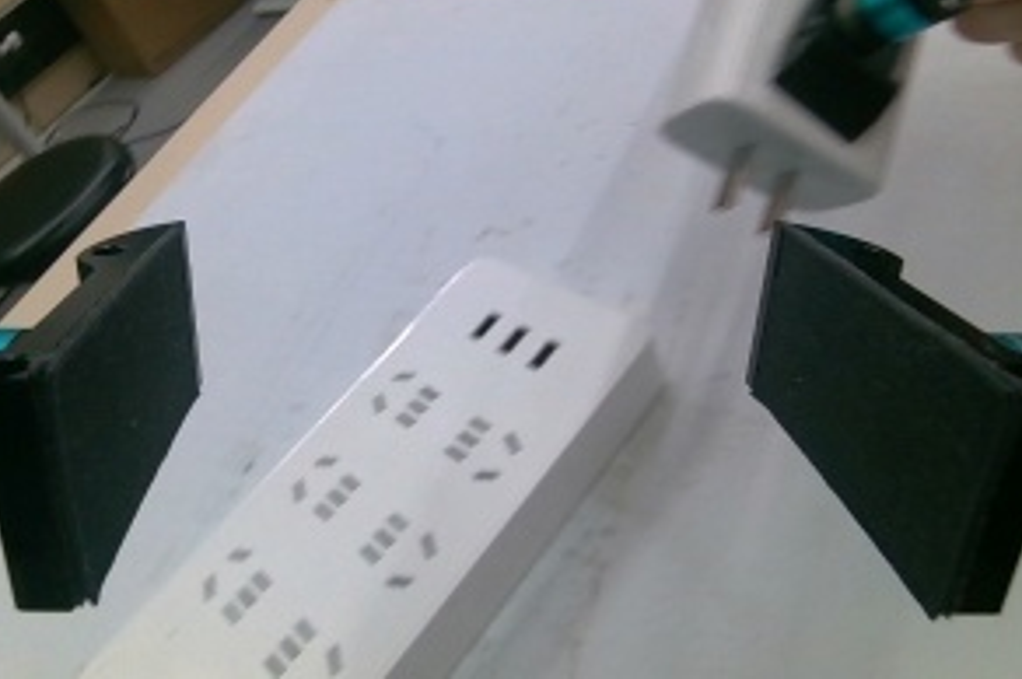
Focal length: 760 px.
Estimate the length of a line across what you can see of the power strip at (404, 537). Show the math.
Real size: about 8.9 cm
Endpoints: (301, 442), (491, 618)
Size in the image = sqrt((491 - 301)^2 + (618 - 442)^2) = 259 px
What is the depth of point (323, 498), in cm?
26.0
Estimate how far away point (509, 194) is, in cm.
38.3
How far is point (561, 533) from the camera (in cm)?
25.1
